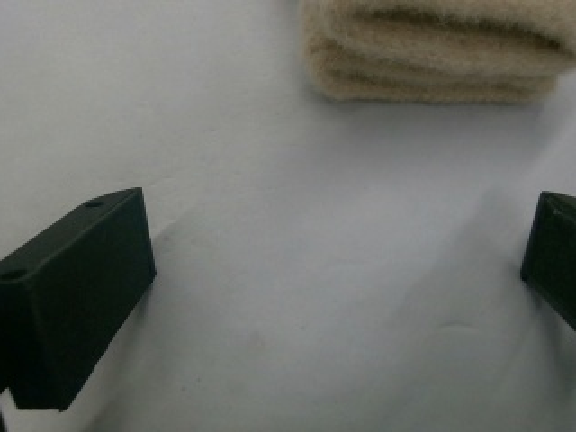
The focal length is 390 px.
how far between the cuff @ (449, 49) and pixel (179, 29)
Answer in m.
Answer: About 0.088 meters apart.
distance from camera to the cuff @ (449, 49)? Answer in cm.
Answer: It's roughly 9.5 centimeters from the lens.
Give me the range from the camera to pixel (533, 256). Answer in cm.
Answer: Depth: 8.3 centimeters.
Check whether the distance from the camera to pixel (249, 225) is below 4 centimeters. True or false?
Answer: false
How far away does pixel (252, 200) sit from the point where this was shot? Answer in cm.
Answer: Maybe 10.6 centimeters.
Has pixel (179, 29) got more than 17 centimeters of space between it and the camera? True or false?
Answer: false
